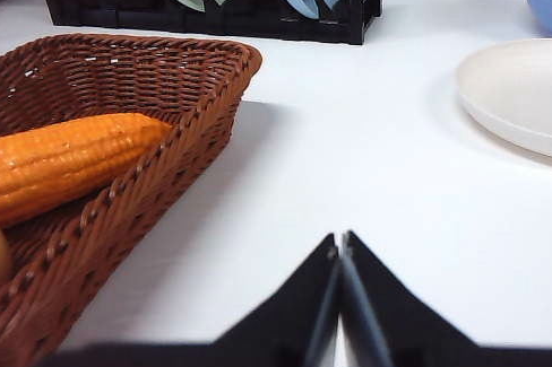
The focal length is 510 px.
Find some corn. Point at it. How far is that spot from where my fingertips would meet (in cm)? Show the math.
Where the fingertips would meet: pixel (345, 269), depth ≈ 12.3 cm
Corn: pixel (55, 164), depth ≈ 28.5 cm
Ahead = object depth - fingertip depth = 28.5 - 12.3 = 16.2 cm
Right of the fingertips ≈ -16.0 cm
Down from the fingertips ≈ -2.0 cm
Distance = sqrt(ahead^2 + right^2 + down^2) = sqrt(16.2^2 + (-16.0)^2 + (-2.0)^2) = 22.9 cm
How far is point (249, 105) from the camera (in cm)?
45.5
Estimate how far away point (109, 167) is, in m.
0.302
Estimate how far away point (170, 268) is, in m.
0.283
